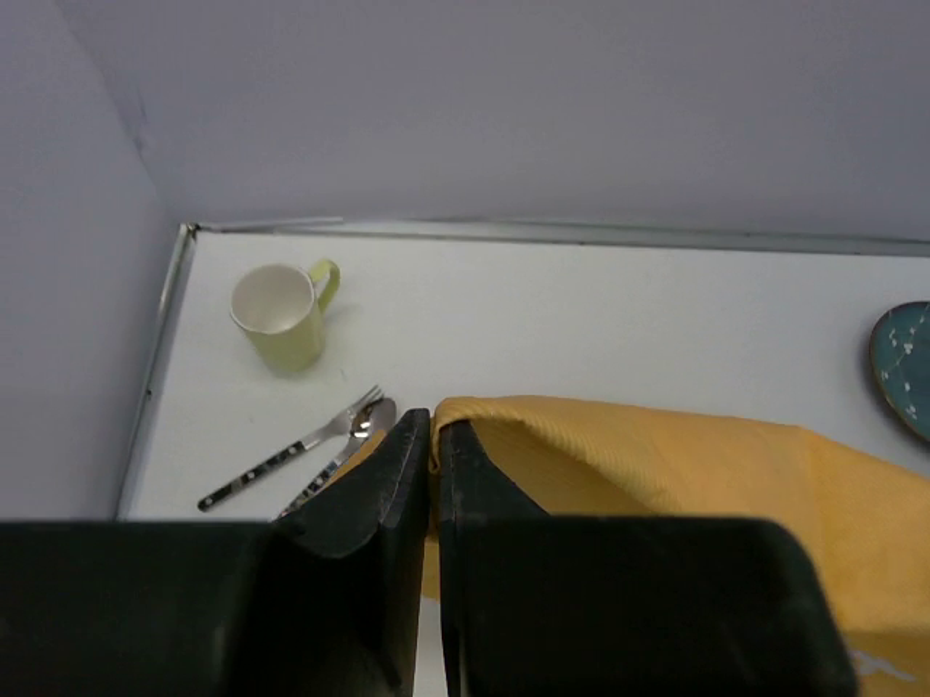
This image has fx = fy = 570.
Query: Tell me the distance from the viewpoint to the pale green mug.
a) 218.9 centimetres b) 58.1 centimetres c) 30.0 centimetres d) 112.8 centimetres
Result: b
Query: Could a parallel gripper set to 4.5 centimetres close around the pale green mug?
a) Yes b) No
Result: b
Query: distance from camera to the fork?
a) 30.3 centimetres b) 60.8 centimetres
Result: b
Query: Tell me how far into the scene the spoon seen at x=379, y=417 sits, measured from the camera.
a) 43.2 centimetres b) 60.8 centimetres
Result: b
